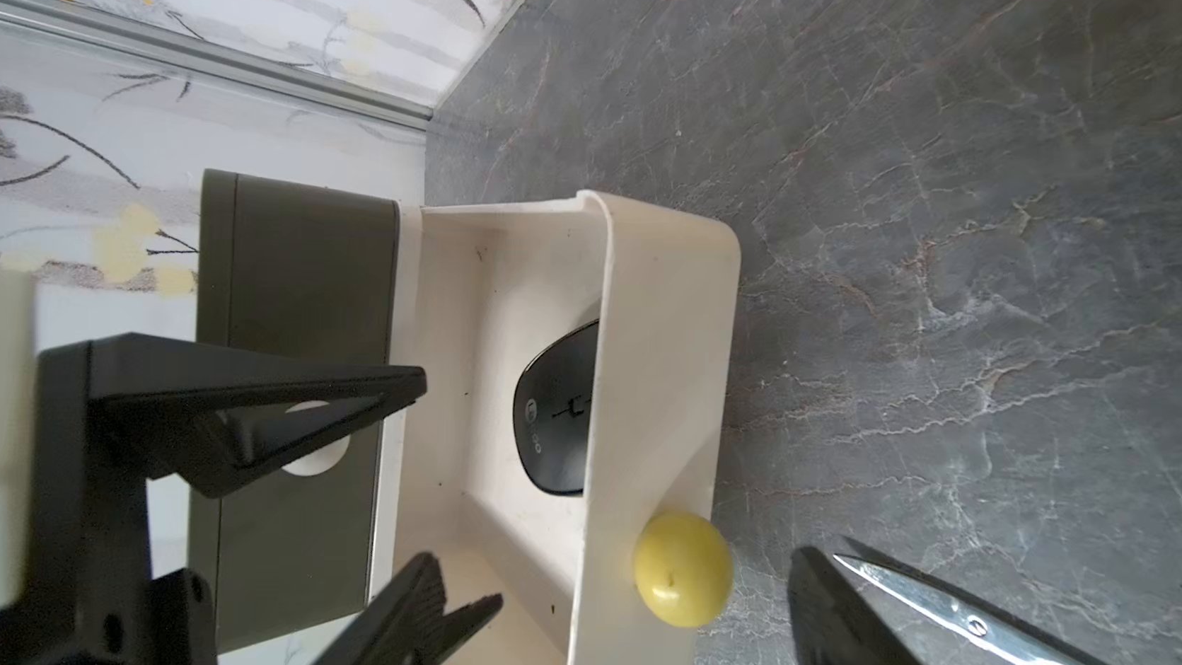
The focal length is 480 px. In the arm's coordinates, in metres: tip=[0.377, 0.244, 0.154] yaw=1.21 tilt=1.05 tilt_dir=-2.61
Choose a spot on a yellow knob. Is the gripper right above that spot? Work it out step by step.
Yellow knob: pixel (682, 579)
Going straight down, the gripper lands at: (916, 486)
Error right in the image: about -0.016 m
Error up in the image: about -0.012 m
Image right, in the arm's axes = (cos(yaw), sin(yaw)) = (cos(1.21), sin(1.21)) = (0.353, 0.936)
Image up, in the arm's axes = (-sin(yaw), cos(yaw)) = (-0.936, 0.353)
Move = error right * image right + error up * image up = -0.016 * (0.353, 0.936) + (-0.012) * (-0.936, 0.353) = (0.006, -0.019) m
Target = tip + move = (0.377, 0.244) + (0.006, -0.019) = (0.383, 0.225) m
Length of the move = sqrt(0.006^2 + (-0.019)^2) = 0.01992 m
Lined up (within 0.02 m)? 0.01992 < 0.02, so yes
